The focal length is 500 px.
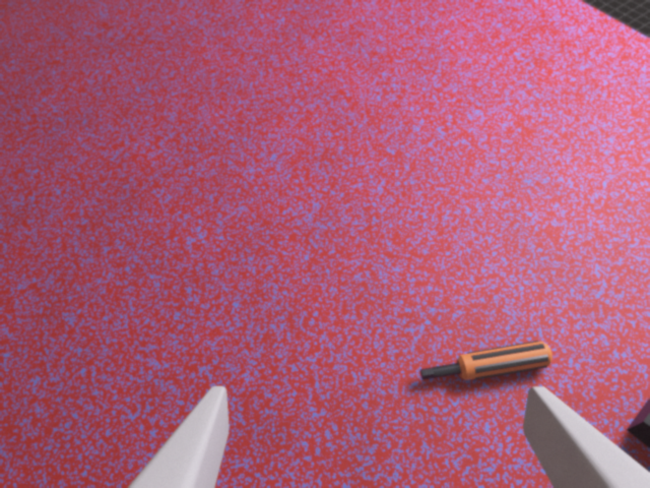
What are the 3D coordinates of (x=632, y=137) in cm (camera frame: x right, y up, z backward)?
(32.8, 11.3, -53.7)

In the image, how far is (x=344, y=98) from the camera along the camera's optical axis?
23.70 inches

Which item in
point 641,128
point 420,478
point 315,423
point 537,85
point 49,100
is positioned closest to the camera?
point 420,478

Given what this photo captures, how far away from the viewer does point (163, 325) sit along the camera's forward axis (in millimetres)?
464

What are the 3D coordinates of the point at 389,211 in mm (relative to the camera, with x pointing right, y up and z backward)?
(66, 33, -511)

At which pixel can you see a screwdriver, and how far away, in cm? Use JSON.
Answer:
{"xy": [495, 362], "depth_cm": 40.2}

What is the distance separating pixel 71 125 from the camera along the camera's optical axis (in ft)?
2.012

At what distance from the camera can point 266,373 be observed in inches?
17.03

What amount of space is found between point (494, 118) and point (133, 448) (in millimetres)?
489

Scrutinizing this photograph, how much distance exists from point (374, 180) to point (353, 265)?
105 millimetres

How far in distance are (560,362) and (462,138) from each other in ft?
0.845

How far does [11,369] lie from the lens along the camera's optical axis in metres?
0.453

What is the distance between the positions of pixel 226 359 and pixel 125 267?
14.8 cm

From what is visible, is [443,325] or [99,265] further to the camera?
[99,265]

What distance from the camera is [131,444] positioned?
410 mm

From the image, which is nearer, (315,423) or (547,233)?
(315,423)

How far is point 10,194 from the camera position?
22.13 inches

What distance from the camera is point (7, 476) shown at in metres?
0.405
